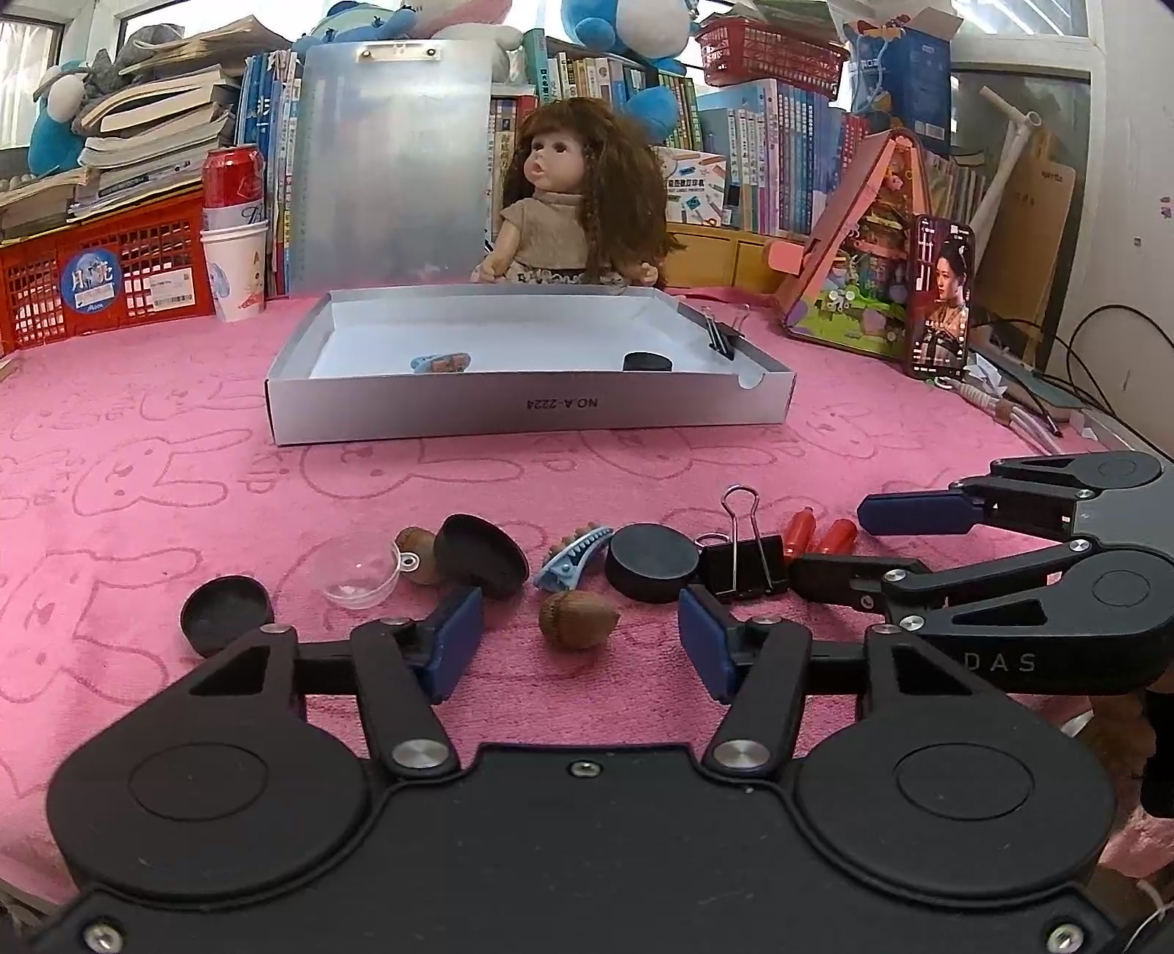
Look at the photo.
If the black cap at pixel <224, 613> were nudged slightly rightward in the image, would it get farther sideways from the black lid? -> no
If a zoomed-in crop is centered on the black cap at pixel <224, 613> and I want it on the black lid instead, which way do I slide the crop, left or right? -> right
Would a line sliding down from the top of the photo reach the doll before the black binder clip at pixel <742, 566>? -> yes
